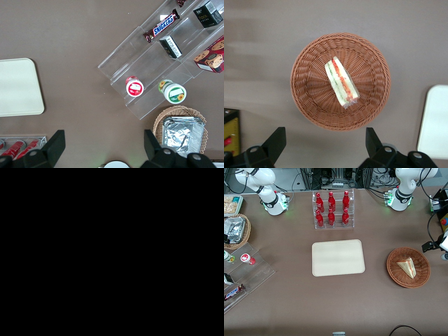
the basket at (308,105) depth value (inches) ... 17.2
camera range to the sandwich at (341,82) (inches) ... 13.8
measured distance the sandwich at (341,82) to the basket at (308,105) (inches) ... 6.0
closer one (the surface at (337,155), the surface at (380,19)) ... surface at (380,19)
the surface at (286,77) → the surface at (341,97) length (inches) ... 8.8
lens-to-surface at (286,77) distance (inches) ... 17.8
